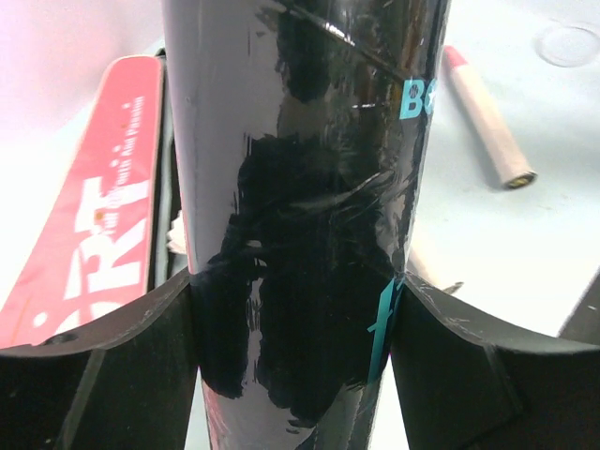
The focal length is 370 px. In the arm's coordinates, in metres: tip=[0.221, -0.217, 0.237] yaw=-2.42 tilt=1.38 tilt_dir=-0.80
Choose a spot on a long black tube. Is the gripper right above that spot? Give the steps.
Long black tube: pixel (300, 187)
Where the gripper would land: (298, 271)
Error right in the picture ≈ 0.017 m
Error up in the picture ≈ -0.006 m (measured parallel to the ground, though from here the point appears above the landing spot)
Picture right, in the arm's axes = (cos(yaw), sin(yaw)) = (cos(-2.42), sin(-2.42)) = (-0.751, -0.661)
Picture up, in the arm's axes = (-sin(yaw), cos(yaw)) = (0.661, -0.751)
Move = error right × picture right + error up × picture up = 0.017 × (-0.751, -0.661) + (-0.006) × (0.661, -0.751) = (-0.017, -0.007) m
New position = tip + move = (0.221, -0.217) + (-0.017, -0.007) = (0.204, -0.224) m
Distance to move = √((-0.017)² + (-0.007)²) = 0.018 m
Lined up (within 0.02 m)? 0.018 < 0.02, so yes
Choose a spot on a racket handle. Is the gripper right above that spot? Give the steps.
Racket handle: pixel (487, 122)
Where the gripper would land: (298, 271)
Error right in the picture ≈ 0.157 m
Error up in the picture ≈ 0.225 m
Picture right, in the arm's axes = (cos(yaw), sin(yaw)) = (cos(-2.42), sin(-2.42)) = (-0.751, -0.661)
Picture up, in the arm's axes = (-sin(yaw), cos(yaw)) = (0.661, -0.751)
Move = error right × picture right + error up × picture up = 0.157 × (-0.751, -0.661) + 0.225 × (0.661, -0.751) = (0.031, -0.273) m
New position = tip + move = (0.221, -0.217) + (0.031, -0.273) = (0.252, -0.490) m
Distance to move = √(0.031² + (-0.273)²) = 0.275 m
Lined up (within 0.02 m)? 0.275 ≥ 0.02, so no
